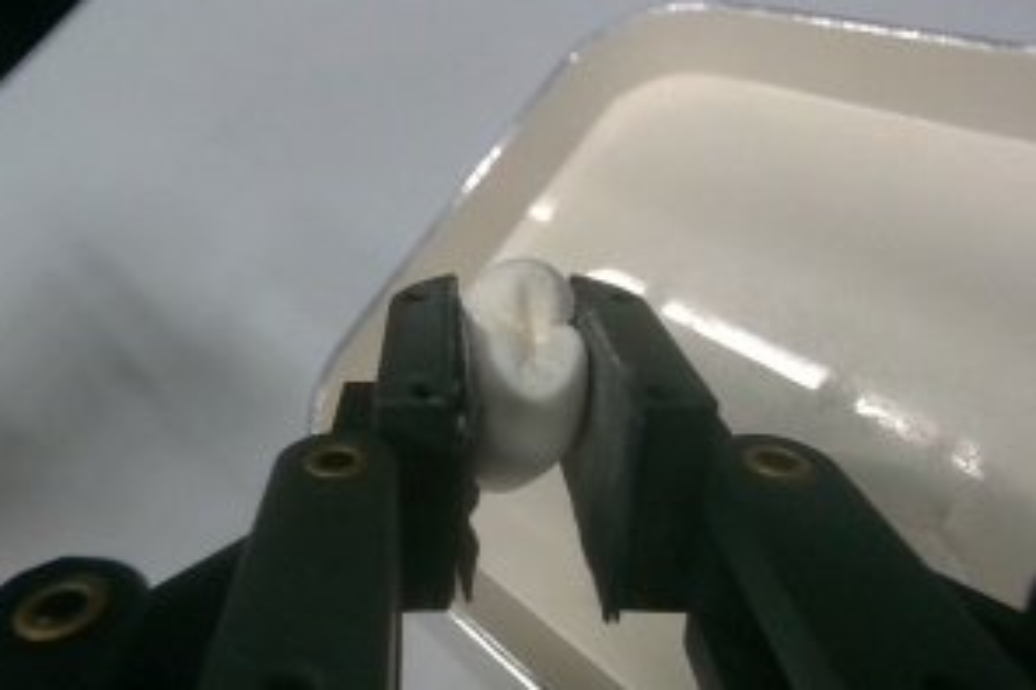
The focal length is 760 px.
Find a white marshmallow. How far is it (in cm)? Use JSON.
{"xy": [526, 348], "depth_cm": 9.6}
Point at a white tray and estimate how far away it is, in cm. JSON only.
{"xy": [876, 197], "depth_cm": 16.2}
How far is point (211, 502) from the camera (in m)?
0.201
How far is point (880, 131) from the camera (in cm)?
16.8
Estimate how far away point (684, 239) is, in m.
0.177
